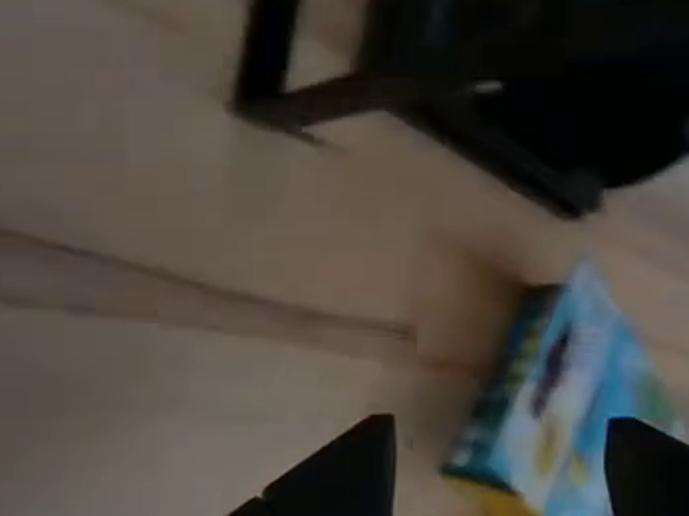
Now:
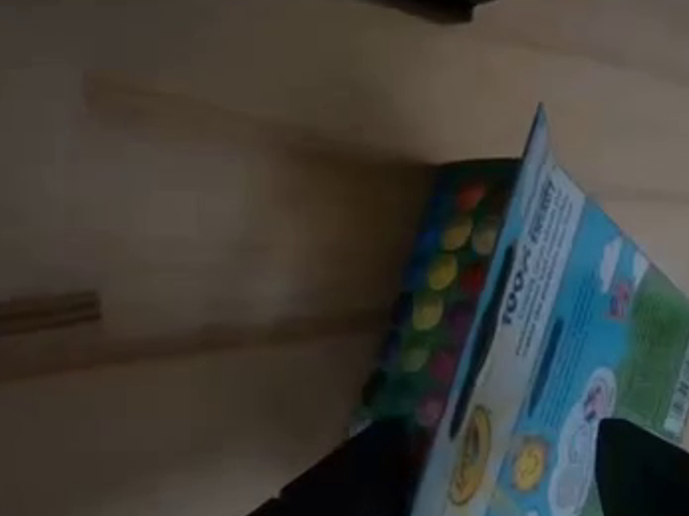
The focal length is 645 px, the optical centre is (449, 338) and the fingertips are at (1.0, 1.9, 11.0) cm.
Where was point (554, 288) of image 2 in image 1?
[600, 360]
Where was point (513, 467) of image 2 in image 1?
[569, 467]
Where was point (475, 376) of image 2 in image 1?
[548, 398]
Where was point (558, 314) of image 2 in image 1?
[602, 376]
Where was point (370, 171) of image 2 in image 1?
[498, 284]
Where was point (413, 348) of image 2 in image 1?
[511, 382]
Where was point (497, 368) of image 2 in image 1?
[563, 398]
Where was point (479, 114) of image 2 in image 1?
[563, 264]
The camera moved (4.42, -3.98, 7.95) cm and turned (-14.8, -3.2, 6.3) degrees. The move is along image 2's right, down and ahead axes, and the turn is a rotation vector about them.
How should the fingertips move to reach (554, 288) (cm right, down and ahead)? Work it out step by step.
In image 1: (600, 360)
Lens distortion: small
Corrected for the turn = (600, 360) rotated by (14.8, 3.2, -6.3) degrees = (636, 170)
Disparity in y = 170 - 288 = -118 px
Pixels from centre = 170 - 338 = -168 px
Depth = (focal length * move down - pixels from centre * move ahead) / disparity = (645 * (-3.98) - (-168) * 7.95) / (-118) = (-2567.1 - (-1335.6)) / (-118) = -1231.5 / (-118) = 10.4 cm
Right of the camera = (x - centre x) * depth / focal length = (554 - 449) * 10.4 / 645 = 1.7 cm
Down from the camera = (y - centre y) * depth / focal length = (288 - 338) * 10.4 / 645 = -0.8 cm
From the fingertips = (right, down, depth) - fingertips = (1.7, -0.8, 10.4) - (1.0, 1.9, 11.0) = (0.7, -2.7, -0.6) cm
Between the fingers? no
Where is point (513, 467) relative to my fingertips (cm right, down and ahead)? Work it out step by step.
In image 1: (569, 467)
Lens distortion: small
Corrected for the turn = (569, 467) rotated by (14.8, 3.2, -6.3) degrees = (609, 284)
Disparity in y = 284 - 467 = -183 px
Pixels from centre = 284 - 338 = -54 px
Depth = (focal length * move down - pixels from centre * move ahead) / disparity = (645 * (-3.98) - (-54) * 7.95) / (-183) = (-2567.1 - (-429.3)) / (-183) = -2137.8 / (-183) = 11.7 cm
Right of the camera = (x - centre x) * depth / focal length = (513 - 449) * 11.7 / 645 = 1.2 cm
Down from the camera = (y - centre y) * depth / focal length = (467 - 338) * 11.7 / 645 = 2.3 cm
From the fingertips = (right, down, depth) - fingertips = (1.2, 2.3, 11.7) - (1.0, 1.9, 11.0) = (0.2, 0.4, 0.7) cm
Between the fingers? maybe
